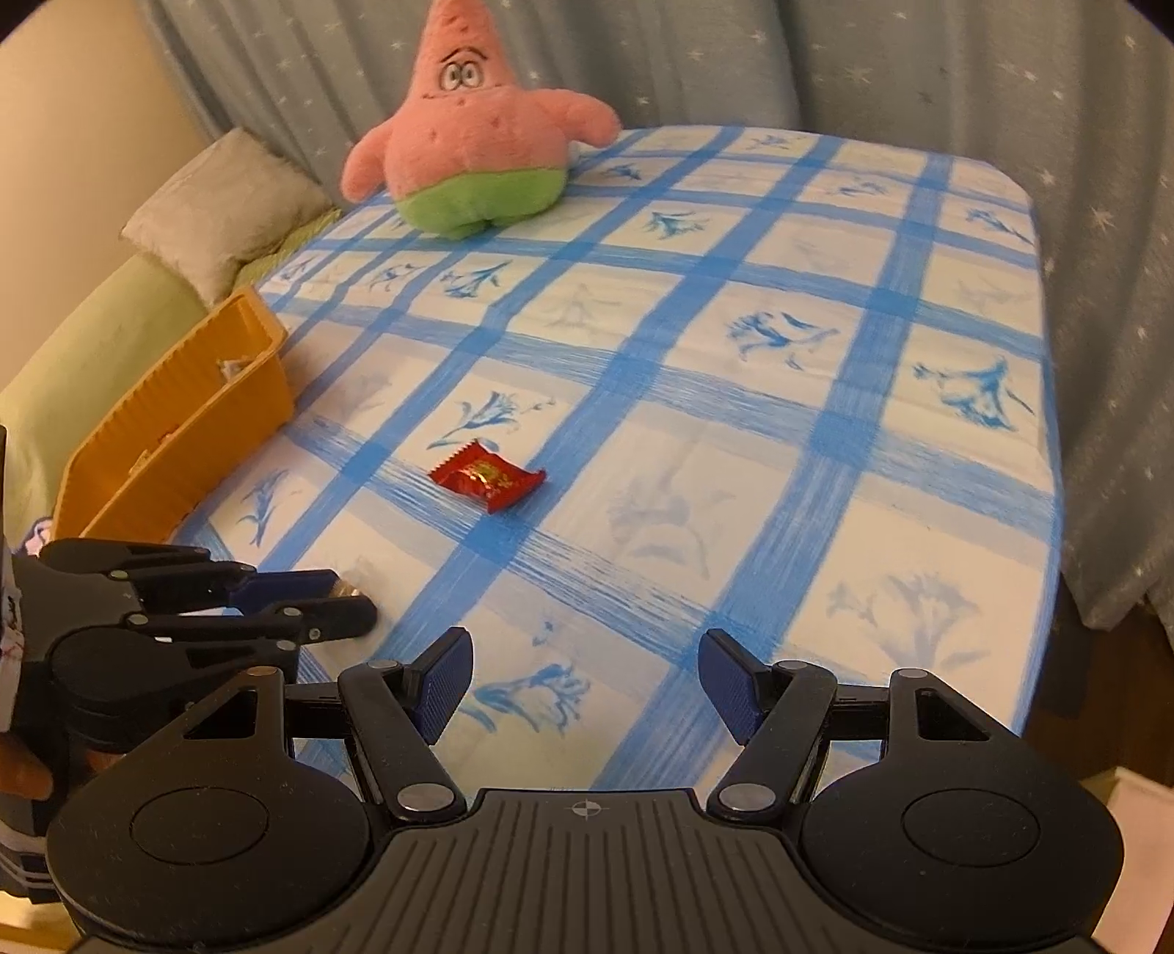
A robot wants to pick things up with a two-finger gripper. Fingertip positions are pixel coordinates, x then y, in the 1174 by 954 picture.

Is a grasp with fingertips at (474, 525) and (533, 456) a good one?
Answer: Yes

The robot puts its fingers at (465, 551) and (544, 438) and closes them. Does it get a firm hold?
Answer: Yes

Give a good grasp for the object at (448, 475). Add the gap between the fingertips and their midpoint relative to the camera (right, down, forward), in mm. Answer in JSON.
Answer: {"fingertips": [[459, 522], [517, 451]], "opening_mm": 47, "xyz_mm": [-47, -11, 264]}

